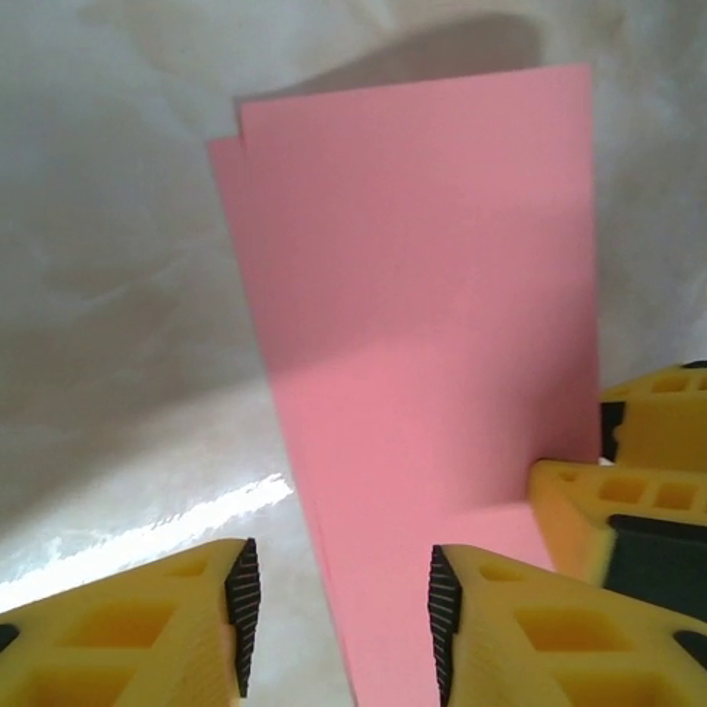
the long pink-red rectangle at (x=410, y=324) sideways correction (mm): 16 right
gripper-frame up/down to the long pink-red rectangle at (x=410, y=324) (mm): 17 up
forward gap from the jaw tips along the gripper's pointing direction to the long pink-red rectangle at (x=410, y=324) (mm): 62
